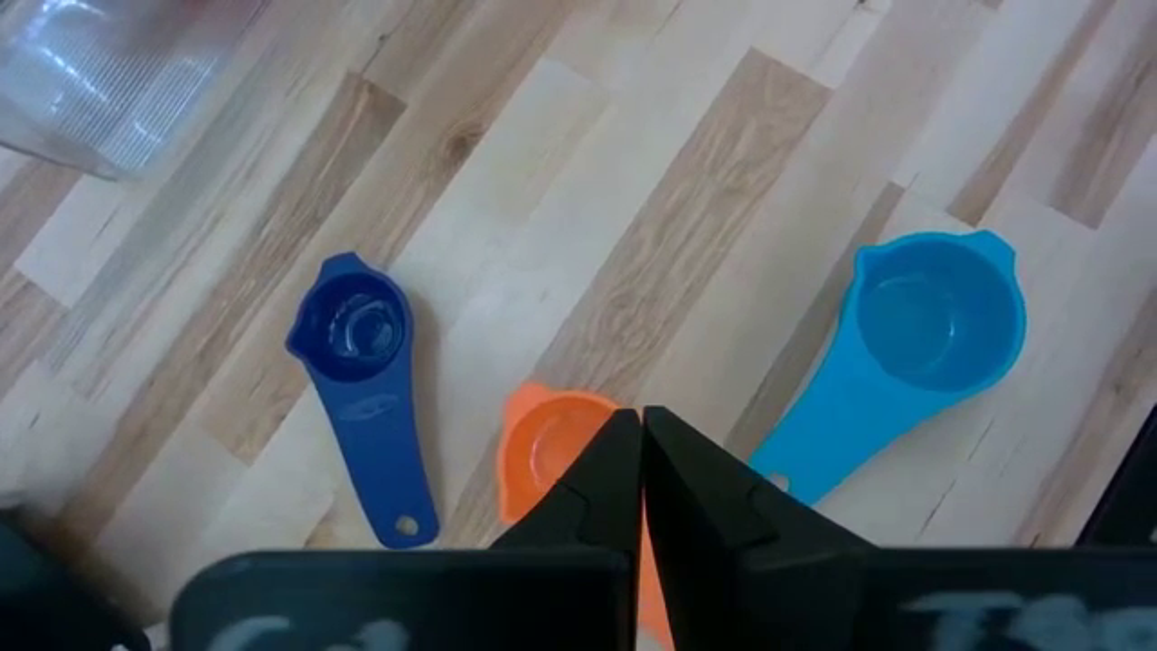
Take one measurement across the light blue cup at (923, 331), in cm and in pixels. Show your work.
True size ~ 10.8 cm
Edge pixels: (850, 473), (974, 234)
Apparent size = sqrt((974 - 850)**2 + (473 - 234)**2) = 269 px
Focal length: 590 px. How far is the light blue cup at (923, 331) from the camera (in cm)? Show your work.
Distance = focal length * true size / apparent size = 590 * 10.8 / 269 = 23.7 cm
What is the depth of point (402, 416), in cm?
26.0
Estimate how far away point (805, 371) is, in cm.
26.6
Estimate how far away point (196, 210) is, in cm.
30.5
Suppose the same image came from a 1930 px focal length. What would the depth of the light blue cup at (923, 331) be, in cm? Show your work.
Distance = focal length * true size / apparent size = 1930 * 10.8 / 269 = 77.5 cm
